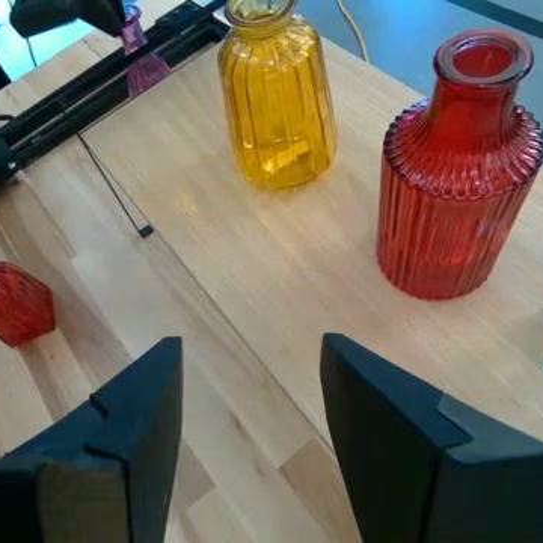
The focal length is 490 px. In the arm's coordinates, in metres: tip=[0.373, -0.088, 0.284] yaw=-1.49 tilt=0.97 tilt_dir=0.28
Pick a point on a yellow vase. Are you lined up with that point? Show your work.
Yellow vase: pixel (269, 55)
Going straight down, the gripper lands at: (335, 519)
Error right in the image ~ 0.007 m, ignoring height (the point only appears left of the landing spot because of the viewpoint)
Error up in the image ~ 0.184 m
Image right, in the arm's axes = (cos(yaw), sin(yaw)) = (cos(-1.49), sin(-1.49)) = (0.081, -0.997)
Image up, in the arm's axes = (-sin(yaw), cos(yaw)) = (0.997, 0.081)
Move = error right * image right + error up * image up = 0.007 * (0.081, -0.997) + 0.184 * (0.997, 0.081) = (0.184, 0.008) m
Goal = tip + move = (0.373, -0.088) + (0.184, 0.008) = (0.557, -0.080) m
Distance to move = sqrt(0.184**2 + 0.008**2) = 0.184 m
Lined up (within 0.02 m)? 0.184 >= 0.02, so no
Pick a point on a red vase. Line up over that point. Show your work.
Red vase: pixel (463, 150)
Going straight down, the gripper lands at: (335, 519)
Error right in the image ~ 0.075 m
Error up in the image ~ 0.095 m
Image right, in the arm's axes = (cos(yaw), sin(yaw)) = (cos(-1.49), sin(-1.49)) = (0.081, -0.997)
Image up, in the arm's axes = (-sin(yaw), cos(yaw)) = (0.997, 0.081)
Move = error right * image right + error up * image up = 0.075 * (0.081, -0.997) + 0.095 * (0.997, 0.081) = (0.101, -0.067) m
Goal = tip + move = (0.373, -0.088) + (0.101, -0.067) = (0.474, -0.155) m
Distance to move = sqrt(0.101**2 + (-0.067)**2) = 0.121 m
Already lined up (within 0.02 m)? 0.121 >= 0.02, so no
